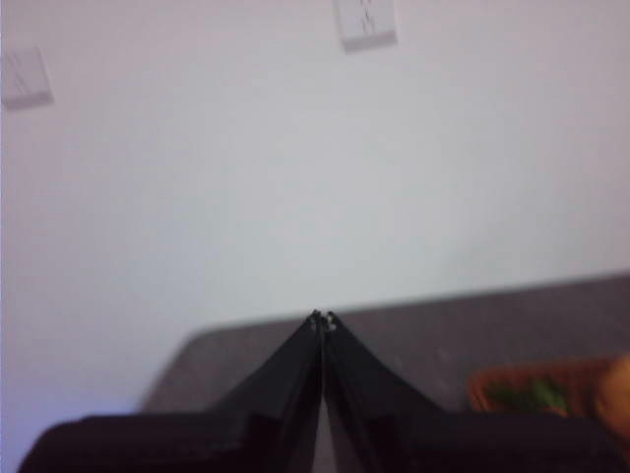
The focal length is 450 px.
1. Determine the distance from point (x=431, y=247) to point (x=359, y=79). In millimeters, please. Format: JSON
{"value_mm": 310}
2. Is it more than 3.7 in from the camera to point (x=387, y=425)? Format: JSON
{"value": false}
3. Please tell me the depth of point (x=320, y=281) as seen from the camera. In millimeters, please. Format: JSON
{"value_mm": 808}
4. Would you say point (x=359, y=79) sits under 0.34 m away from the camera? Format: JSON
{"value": false}
